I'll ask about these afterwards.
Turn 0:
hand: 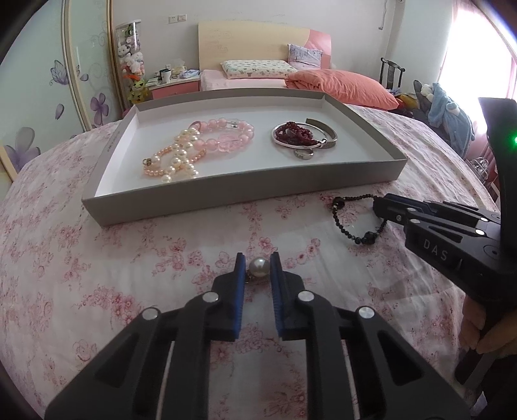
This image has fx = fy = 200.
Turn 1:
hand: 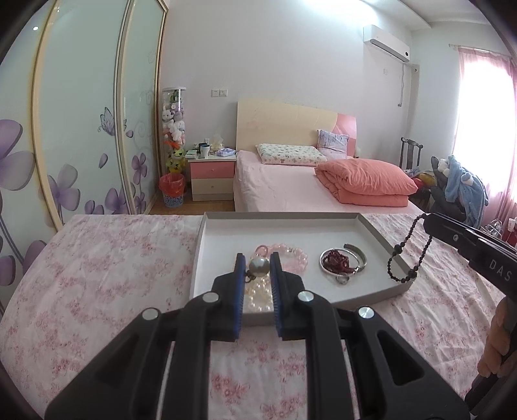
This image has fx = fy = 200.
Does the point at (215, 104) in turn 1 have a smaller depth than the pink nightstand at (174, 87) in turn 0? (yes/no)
No
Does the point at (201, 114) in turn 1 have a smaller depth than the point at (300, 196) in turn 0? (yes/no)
No
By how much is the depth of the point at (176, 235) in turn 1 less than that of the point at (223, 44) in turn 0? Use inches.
41.1 inches
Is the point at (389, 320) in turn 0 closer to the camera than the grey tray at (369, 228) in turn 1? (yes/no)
Yes
